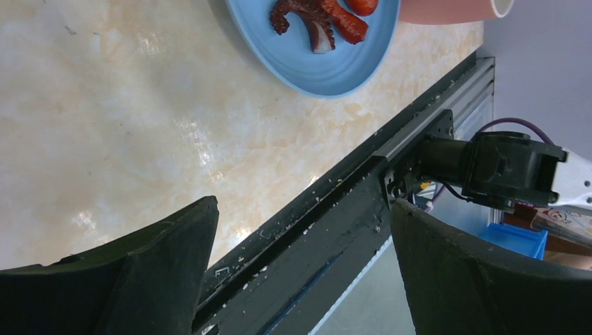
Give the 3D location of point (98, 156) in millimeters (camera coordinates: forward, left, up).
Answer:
(171, 116, 6)

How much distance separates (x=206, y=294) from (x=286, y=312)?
0.311ft

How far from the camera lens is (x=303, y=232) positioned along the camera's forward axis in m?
0.302

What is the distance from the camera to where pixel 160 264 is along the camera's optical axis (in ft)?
0.302

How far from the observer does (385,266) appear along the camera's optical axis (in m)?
0.431

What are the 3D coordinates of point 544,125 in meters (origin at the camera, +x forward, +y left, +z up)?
(0.584, -0.477, 0.083)

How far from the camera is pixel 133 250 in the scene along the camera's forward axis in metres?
0.082

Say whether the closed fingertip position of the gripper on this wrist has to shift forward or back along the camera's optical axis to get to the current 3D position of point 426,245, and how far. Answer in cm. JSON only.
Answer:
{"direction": "back", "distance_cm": 4.4}

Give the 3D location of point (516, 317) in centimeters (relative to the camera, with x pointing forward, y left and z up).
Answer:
(6.1, -4.4, -3.1)

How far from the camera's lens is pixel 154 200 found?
198 millimetres

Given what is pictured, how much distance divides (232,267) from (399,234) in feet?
0.552

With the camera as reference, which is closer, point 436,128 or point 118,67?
point 118,67

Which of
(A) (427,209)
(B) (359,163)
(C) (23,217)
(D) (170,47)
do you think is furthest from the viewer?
(A) (427,209)

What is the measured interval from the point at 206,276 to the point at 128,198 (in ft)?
0.297

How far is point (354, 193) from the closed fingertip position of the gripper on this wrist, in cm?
20.7

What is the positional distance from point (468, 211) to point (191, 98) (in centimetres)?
62.1

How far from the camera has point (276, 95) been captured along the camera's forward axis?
0.249 metres

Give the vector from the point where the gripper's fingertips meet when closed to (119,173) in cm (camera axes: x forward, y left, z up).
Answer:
(3.1, 11.0, 1.6)

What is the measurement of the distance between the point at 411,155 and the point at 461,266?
344 mm

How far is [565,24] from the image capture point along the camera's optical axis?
1.595 ft

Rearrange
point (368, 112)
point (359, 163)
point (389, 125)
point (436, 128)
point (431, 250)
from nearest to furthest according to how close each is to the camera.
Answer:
point (431, 250) → point (368, 112) → point (359, 163) → point (389, 125) → point (436, 128)

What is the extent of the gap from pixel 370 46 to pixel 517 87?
456 millimetres

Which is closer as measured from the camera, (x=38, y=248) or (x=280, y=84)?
(x=38, y=248)

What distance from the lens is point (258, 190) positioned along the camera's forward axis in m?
0.255

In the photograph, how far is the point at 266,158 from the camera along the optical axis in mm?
255

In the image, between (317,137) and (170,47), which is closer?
(170,47)

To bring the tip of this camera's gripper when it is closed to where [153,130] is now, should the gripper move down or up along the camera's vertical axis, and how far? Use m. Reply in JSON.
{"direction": "up", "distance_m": 0.042}
